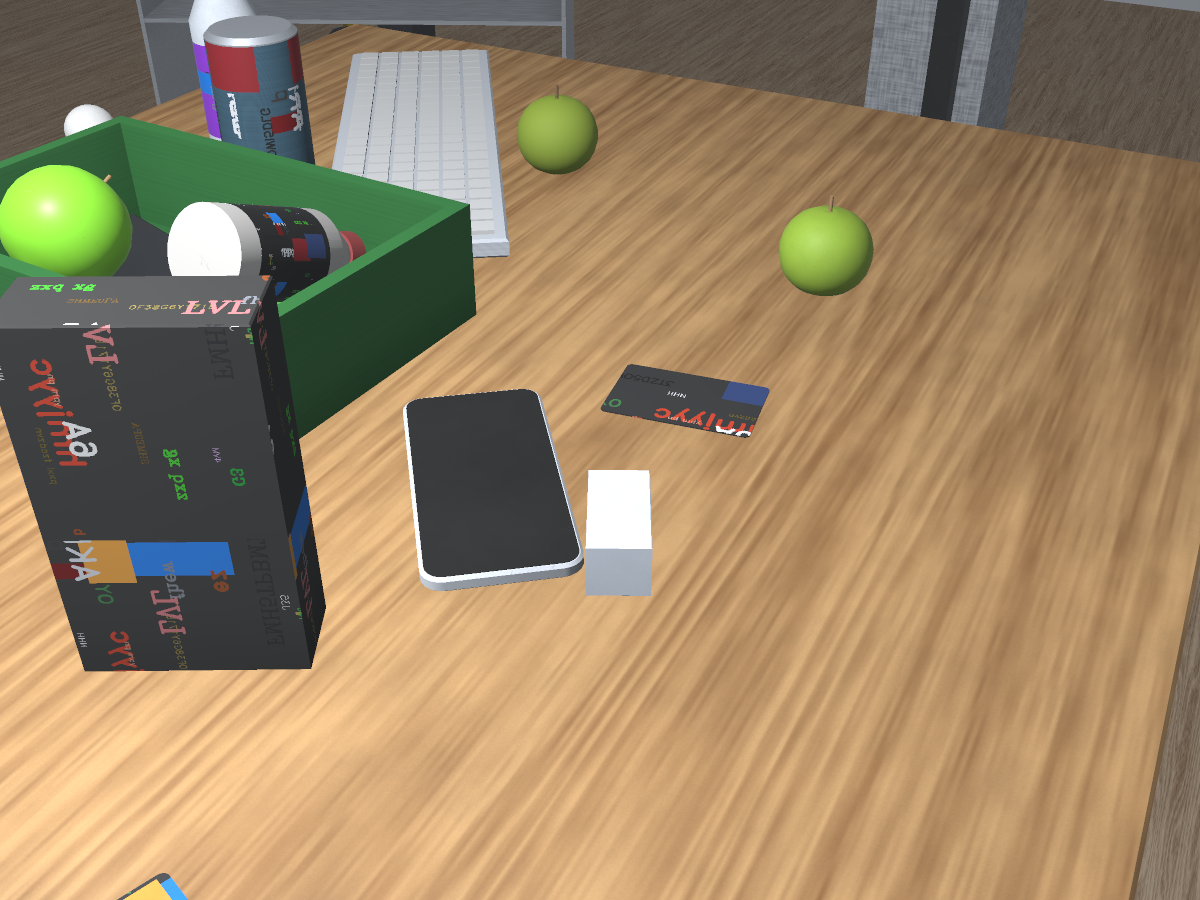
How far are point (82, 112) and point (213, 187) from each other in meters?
0.224

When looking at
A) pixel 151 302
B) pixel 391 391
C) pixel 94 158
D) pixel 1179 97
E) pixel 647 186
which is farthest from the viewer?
pixel 1179 97

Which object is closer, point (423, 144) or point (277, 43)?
point (277, 43)

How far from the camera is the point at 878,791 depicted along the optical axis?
47.9 cm

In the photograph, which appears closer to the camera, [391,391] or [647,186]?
[391,391]

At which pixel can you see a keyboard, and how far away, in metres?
(428, 132), 1.015 metres

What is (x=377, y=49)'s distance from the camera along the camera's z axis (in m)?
1.255

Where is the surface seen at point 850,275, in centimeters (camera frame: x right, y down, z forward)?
(15.8, -11.0, 78.8)

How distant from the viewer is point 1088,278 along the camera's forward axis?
0.838 metres

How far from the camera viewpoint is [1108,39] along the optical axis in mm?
4108

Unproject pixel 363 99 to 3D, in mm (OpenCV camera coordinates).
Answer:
(-205, -303, 1080)

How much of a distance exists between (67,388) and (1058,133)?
11.078ft

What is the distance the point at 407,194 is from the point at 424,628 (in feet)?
1.044

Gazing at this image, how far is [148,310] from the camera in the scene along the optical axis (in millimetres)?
446

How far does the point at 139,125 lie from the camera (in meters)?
0.862

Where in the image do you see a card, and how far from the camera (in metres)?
(687, 400), 0.709 metres

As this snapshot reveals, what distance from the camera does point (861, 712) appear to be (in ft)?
1.681

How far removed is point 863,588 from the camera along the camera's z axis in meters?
0.576

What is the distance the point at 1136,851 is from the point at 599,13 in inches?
166.82
